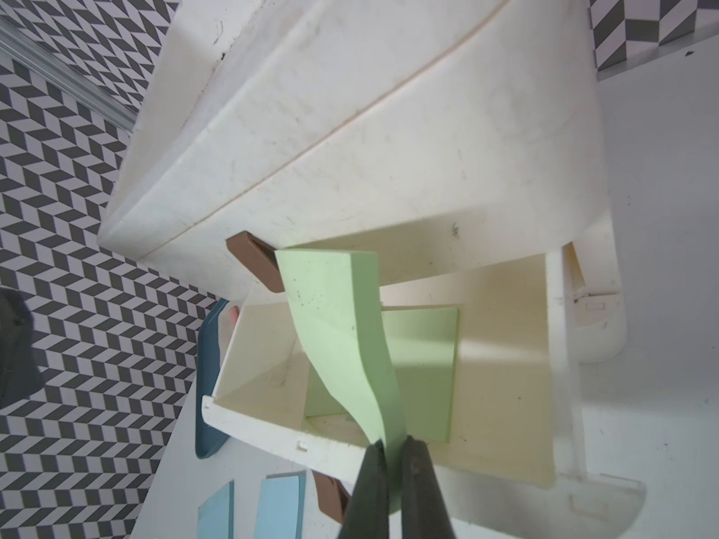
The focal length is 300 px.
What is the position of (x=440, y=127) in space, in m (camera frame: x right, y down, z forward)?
(0.019, -0.030, 0.068)

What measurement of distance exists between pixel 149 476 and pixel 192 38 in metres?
0.719

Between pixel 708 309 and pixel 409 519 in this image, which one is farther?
pixel 708 309

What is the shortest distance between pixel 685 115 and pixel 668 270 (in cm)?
13.5

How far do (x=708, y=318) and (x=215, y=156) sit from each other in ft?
0.918

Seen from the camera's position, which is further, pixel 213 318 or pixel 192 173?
pixel 213 318

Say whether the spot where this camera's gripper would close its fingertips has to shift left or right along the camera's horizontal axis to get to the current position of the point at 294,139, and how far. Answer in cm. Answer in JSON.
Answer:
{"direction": "left", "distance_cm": 2.3}

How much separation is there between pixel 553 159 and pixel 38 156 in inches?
29.86

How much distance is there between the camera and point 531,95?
0.060 m

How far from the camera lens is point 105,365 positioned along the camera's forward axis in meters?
0.578

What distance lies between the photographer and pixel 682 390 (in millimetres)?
167

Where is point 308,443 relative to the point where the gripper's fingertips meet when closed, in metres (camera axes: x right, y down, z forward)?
(-0.030, 0.023, 0.049)

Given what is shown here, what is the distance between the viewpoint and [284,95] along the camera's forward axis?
71 millimetres

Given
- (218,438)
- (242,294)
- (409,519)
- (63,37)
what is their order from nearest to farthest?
(409,519), (242,294), (218,438), (63,37)

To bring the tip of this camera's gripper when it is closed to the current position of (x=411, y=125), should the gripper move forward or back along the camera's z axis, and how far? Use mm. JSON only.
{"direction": "back", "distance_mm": 23}

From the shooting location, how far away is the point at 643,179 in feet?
0.768

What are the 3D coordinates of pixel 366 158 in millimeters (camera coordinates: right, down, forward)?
(2, -27, 80)

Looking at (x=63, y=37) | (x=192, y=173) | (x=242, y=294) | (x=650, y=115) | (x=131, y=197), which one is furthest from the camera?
(x=63, y=37)

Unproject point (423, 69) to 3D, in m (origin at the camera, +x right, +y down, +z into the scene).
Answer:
(0.013, -0.036, 0.060)

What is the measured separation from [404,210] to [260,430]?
0.473 feet

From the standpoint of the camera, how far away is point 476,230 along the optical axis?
0.095 meters

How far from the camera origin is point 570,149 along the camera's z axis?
7.0cm

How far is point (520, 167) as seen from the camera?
73 millimetres

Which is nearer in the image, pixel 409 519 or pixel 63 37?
pixel 409 519

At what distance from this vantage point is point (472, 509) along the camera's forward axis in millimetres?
86

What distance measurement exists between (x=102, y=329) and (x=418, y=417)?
2.145ft

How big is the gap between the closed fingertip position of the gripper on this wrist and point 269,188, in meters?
0.086
